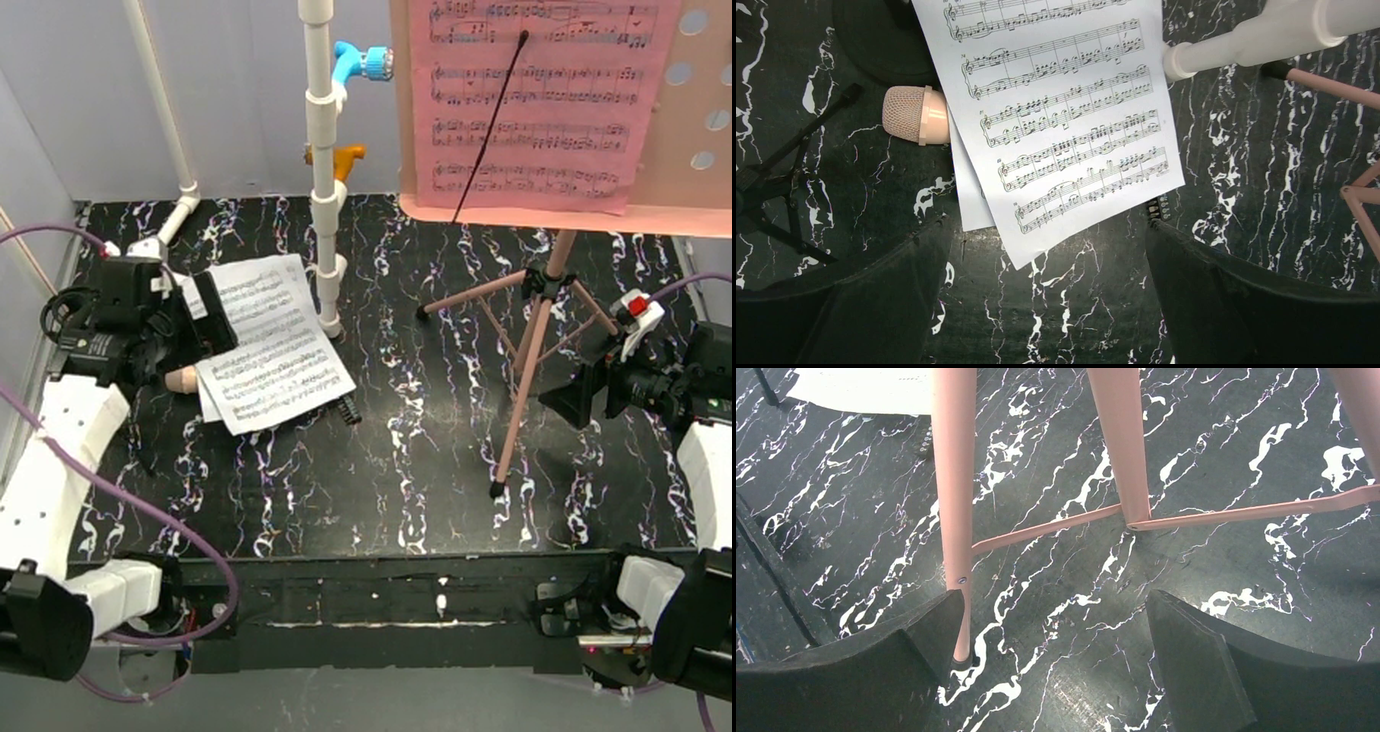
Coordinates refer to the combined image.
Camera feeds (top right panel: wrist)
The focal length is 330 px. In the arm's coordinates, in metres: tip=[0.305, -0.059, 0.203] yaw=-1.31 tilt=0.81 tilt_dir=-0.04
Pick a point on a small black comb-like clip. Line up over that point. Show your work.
Small black comb-like clip: at (1159, 206)
Spot straight below the gripper: (999, 188)
Offset right in the picture ≈ 0.188 m
Offset up in the picture ≈ -0.032 m
Picture right, in the arm's axes = (cos(yaw), sin(yaw)) = (cos(-1.31), sin(-1.31)) = (0.258, -0.966)
Picture up, in the arm's axes = (-sin(yaw), cos(yaw)) = (0.966, 0.258)
Move = offset right · picture right + offset up · picture up = 0.188 · (0.258, -0.966) + (-0.032) · (0.966, 0.258) = (0.018, -0.190) m
Target = tip + move = (0.305, -0.059) + (0.018, -0.190) = (0.323, -0.249) m
Distance to move = √(0.018² + (-0.190)²) = 0.191 m
Lined up to begin with (within 0.02 m)? 0.191 ≥ 0.02, so no
